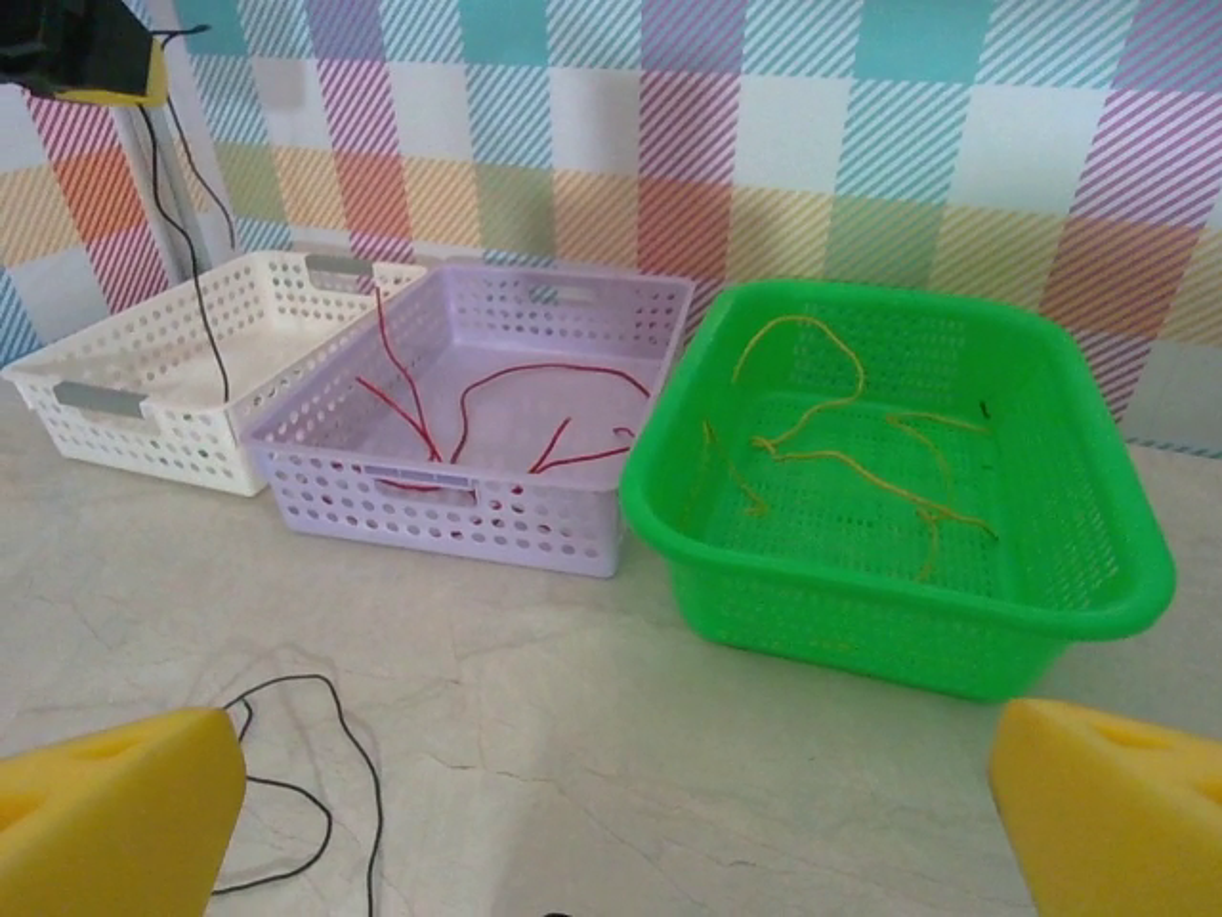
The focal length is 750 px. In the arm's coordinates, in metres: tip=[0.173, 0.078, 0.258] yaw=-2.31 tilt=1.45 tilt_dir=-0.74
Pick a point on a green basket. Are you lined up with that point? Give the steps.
Green basket: at (898, 640)
Where the gripper would land if lowered vertically: below the image
Offset right in the image ≈ 0.142 m
Offset up in the image ≈ 0.200 m
Image right, in the arm's axes = (cos(yaw), sin(yaw)) = (cos(-2.31), sin(-2.31)) = (-0.674, -0.739)
Image up, in the arm's axes = (-sin(yaw), cos(yaw)) = (0.739, -0.674)
Move = offset right × image right + offset up × image up = 0.142 × (-0.674, -0.739) + 0.200 × (0.739, -0.674) = (0.052, -0.240) m
Target = tip + move = (0.173, 0.078) + (0.052, -0.240) = (0.225, -0.162) m
Distance to move = √(0.052² + (-0.240)²) = 0.246 m
Lined up (within 0.02 m)? 0.246 ≥ 0.02, so no
